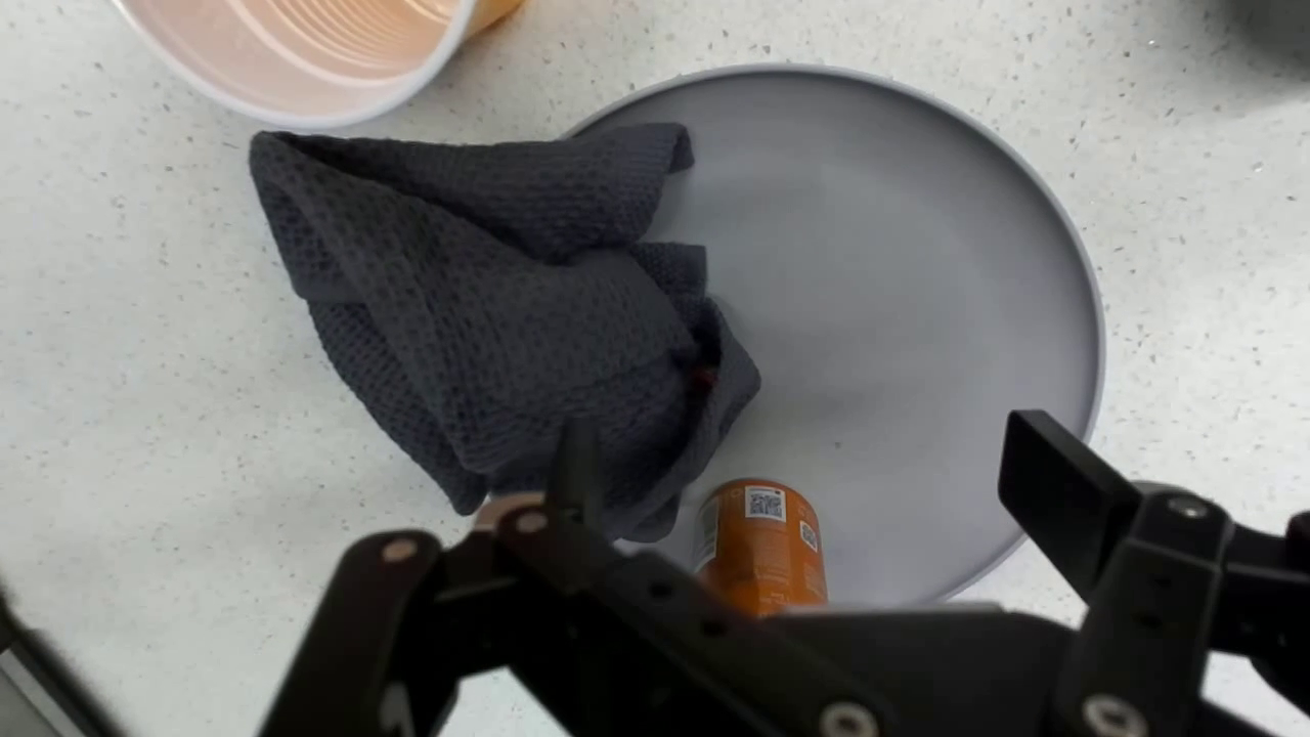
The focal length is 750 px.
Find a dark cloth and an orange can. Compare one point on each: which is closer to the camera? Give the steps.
Dark cloth: pixel (491, 316), depth: about 22.6 cm
Orange can: pixel (763, 552), depth: about 29.9 cm
Comparison: 22.6 < 29.9
Answer: dark cloth
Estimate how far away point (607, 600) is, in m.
0.089
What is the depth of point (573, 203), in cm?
25.8
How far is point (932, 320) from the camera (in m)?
0.302
